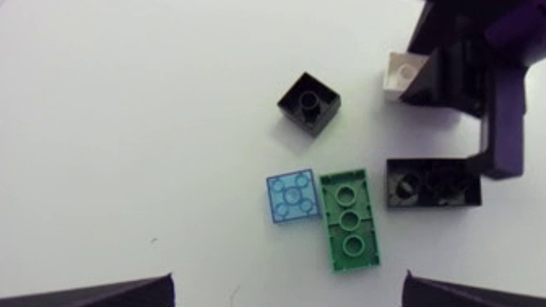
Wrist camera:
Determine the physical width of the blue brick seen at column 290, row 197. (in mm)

Around 31 mm.

